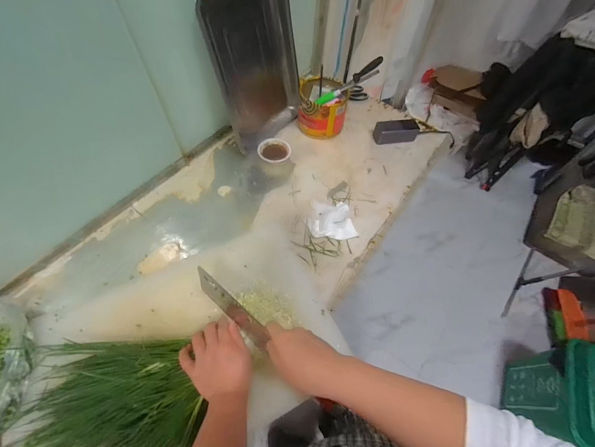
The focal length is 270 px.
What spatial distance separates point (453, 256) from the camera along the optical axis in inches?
57.41

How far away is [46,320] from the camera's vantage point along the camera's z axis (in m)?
0.487

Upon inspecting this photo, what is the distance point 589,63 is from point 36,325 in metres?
1.985

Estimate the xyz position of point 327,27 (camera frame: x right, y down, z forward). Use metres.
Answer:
(0.099, -0.636, 0.876)

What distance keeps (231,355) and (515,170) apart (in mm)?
1934

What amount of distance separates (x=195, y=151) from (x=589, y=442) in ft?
4.517

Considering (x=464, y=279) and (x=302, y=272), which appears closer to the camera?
(x=302, y=272)

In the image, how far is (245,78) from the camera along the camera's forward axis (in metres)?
0.714

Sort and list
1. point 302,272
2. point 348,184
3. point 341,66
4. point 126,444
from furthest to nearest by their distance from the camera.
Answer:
point 341,66, point 348,184, point 302,272, point 126,444

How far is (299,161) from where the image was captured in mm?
756

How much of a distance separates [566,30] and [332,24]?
1.096m

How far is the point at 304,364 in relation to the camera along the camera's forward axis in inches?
12.86

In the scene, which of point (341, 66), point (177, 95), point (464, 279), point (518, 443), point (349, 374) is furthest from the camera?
point (464, 279)

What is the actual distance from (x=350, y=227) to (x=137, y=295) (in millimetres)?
481

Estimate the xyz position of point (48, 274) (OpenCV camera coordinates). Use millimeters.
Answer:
(-523, 107, 567)

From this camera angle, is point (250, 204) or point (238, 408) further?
point (250, 204)

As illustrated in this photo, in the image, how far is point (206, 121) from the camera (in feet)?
2.365

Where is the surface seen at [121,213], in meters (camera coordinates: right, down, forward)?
(-0.427, -0.025, 0.653)

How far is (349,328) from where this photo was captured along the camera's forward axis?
1256 millimetres

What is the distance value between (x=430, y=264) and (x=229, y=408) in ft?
4.599

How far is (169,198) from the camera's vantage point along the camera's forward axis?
678 millimetres

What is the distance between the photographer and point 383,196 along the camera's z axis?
0.710 m
